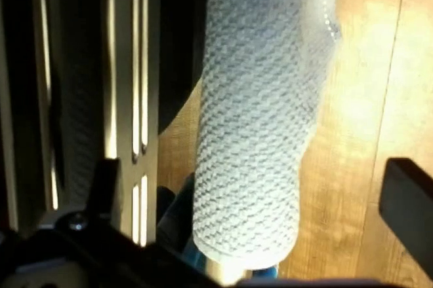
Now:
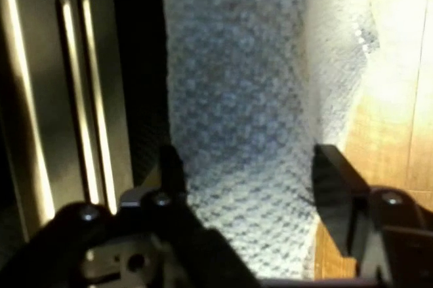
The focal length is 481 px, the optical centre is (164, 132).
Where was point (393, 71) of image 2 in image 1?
[363, 90]
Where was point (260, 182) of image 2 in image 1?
[273, 69]
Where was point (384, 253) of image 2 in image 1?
on the gripper
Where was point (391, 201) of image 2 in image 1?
on the gripper
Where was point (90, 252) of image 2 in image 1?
on the gripper
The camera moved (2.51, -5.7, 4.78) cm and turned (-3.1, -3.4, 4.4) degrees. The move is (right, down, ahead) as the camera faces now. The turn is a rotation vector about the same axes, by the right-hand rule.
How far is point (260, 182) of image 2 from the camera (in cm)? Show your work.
Same point in image 1: (273, 69)
Lens distortion: small
Without the rotation = (273, 69) rotated by (3.1, 3.4, -4.4) degrees = (298, 32)
Parallax in y = 32 − 182 = -150 px
Pixels from centre = 32 − 132 = -100 px
Depth = (focal length × move down − pixels from centre × move ahead) / parallax = (481 × (-5.7) − (-100) × 4.78) / (-150) = (-2741.7 − (-478)) / (-150) = -2263.7 / (-150) = 15.1 cm
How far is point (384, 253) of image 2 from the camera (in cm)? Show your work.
Same point in image 1: it moves with the camera, so can't triangulate
Depth ≈ 10.2 cm
